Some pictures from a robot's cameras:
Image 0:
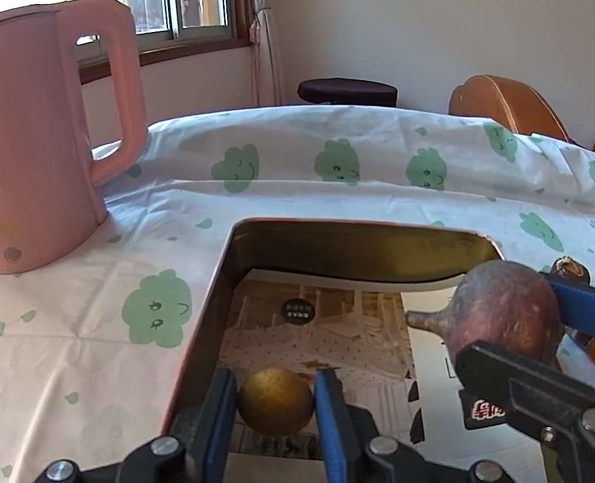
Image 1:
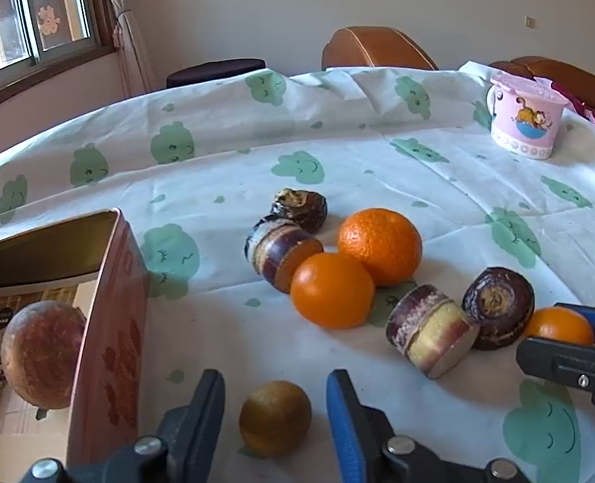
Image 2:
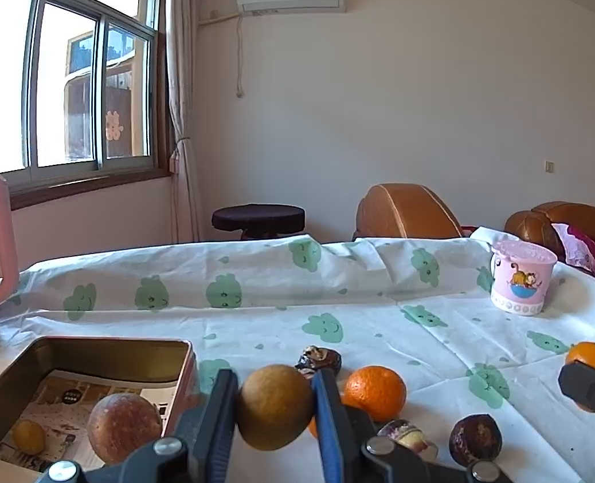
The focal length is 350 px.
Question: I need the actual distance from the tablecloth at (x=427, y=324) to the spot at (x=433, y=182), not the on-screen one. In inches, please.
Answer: 92.8 inches

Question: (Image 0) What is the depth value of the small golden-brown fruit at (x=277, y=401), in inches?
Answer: 4.2 inches

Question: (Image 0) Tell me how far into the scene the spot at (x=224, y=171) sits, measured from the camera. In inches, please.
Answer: 12.8 inches

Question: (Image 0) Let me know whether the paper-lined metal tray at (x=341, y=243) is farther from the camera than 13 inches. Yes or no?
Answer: no

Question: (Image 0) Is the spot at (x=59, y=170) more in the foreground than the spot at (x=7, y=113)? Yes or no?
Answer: no

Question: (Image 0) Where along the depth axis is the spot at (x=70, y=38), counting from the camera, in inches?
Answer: 7.7 inches

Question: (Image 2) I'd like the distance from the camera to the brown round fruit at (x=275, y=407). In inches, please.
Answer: 3.8 inches

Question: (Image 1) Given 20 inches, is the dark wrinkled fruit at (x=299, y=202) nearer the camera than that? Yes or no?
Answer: yes

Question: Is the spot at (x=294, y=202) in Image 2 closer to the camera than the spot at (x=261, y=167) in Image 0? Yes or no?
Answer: no

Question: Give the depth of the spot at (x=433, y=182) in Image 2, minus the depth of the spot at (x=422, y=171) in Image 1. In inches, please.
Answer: 86.6 inches

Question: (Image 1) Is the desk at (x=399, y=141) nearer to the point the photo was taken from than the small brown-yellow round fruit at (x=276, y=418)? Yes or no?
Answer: no

